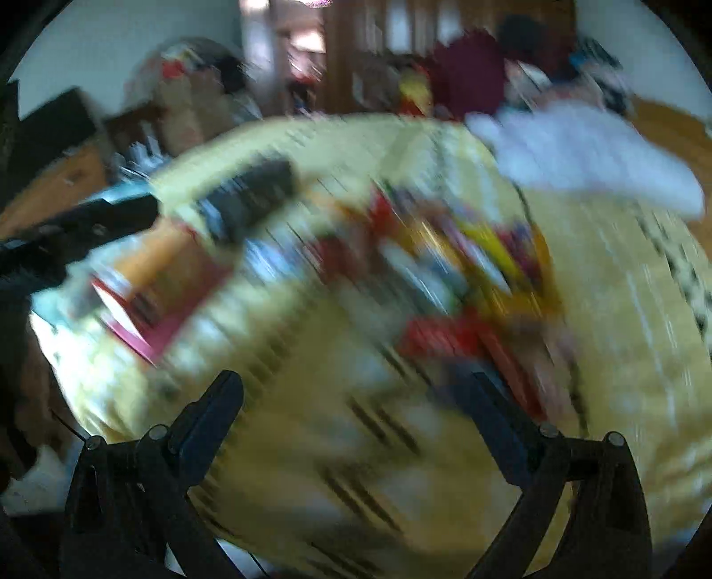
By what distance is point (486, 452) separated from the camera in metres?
0.169

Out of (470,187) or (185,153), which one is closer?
(470,187)

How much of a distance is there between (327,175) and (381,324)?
0.438 meters

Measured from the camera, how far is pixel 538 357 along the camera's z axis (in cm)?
23.5

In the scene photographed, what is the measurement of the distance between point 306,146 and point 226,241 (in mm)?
532

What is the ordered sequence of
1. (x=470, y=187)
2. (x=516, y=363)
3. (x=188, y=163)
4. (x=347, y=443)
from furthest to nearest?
1. (x=188, y=163)
2. (x=470, y=187)
3. (x=516, y=363)
4. (x=347, y=443)

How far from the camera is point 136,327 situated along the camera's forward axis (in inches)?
9.16

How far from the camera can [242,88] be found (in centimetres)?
161.5

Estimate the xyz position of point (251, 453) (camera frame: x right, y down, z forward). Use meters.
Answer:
(-0.085, 0.133, 0.181)

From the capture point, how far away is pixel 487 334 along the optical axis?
23.1cm

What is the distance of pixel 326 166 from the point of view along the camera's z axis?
0.621m

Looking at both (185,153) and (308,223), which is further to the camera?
(185,153)

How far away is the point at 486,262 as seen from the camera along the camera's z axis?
279 millimetres

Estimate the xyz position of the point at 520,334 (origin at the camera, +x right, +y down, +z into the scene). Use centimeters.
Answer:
(16.4, 4.4, 23.5)

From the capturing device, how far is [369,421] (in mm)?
205

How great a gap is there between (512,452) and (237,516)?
0.658ft

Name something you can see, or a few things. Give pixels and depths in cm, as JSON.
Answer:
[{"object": "black box", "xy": [254, 196], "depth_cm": 40.1}]

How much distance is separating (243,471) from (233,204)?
0.347 m
